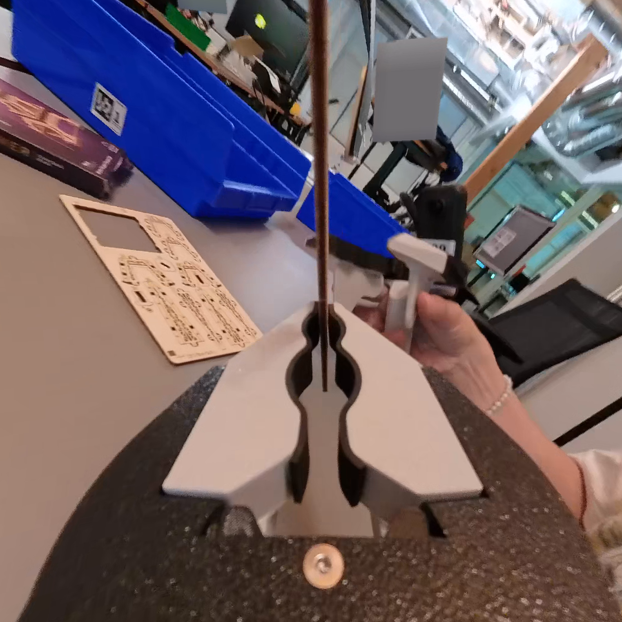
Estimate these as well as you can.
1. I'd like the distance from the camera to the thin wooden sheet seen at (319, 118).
approximately 7.2 centimetres
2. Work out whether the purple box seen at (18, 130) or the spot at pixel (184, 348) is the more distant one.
the purple box seen at (18, 130)
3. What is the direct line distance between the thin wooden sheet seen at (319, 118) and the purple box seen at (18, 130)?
approximately 29.7 centimetres
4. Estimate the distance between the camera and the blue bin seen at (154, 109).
approximately 34.6 centimetres
